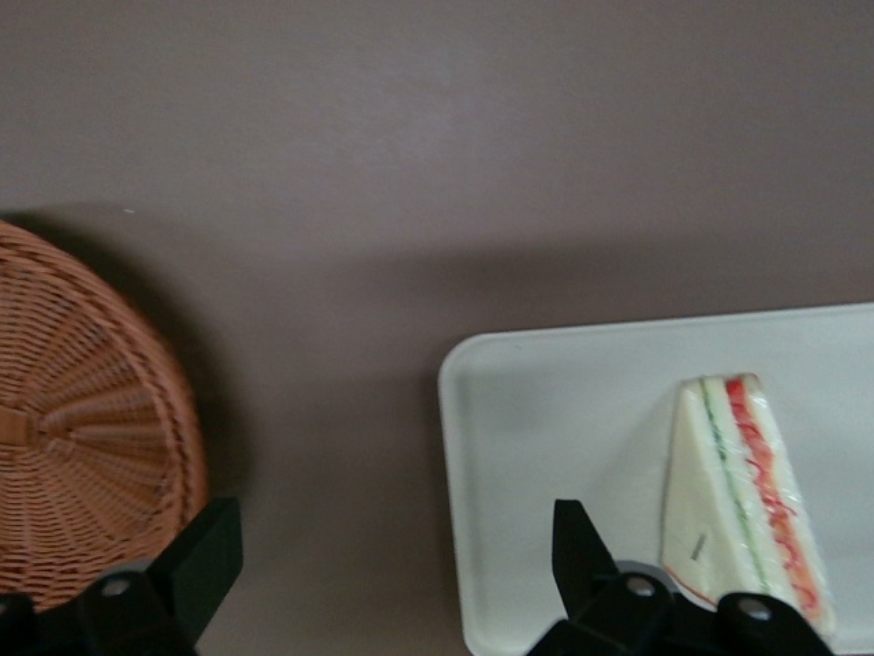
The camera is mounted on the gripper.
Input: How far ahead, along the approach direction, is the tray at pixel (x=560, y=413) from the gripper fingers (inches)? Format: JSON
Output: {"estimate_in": 7.2}
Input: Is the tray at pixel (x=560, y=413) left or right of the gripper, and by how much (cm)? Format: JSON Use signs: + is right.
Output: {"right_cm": 9.2}
